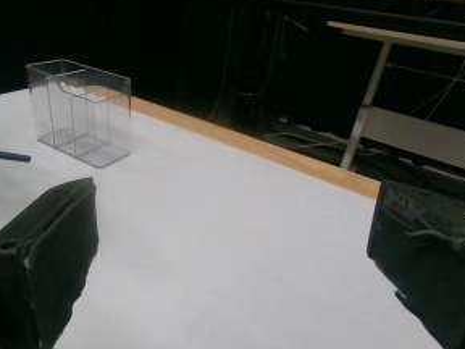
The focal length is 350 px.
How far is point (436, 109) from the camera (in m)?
1.679
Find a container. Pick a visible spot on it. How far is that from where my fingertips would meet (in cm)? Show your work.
Where the fingertips would meet: at (225, 202), depth ≈ 11.2 cm
Container: at (78, 110), depth ≈ 40.3 cm
Forward = object depth - fingertip depth = 40.3 - 11.2 = 29.1 cm
Right of the fingertips ≈ -14.7 cm
Down from the fingertips ≈ -8.9 cm
Straight-line distance = sqrt(forward^2 + right^2 + down^2) = sqrt(29.1^2 + (-14.7)^2 + (-8.9)^2) = 33.8 cm
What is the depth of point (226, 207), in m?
0.387
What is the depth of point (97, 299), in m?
0.268
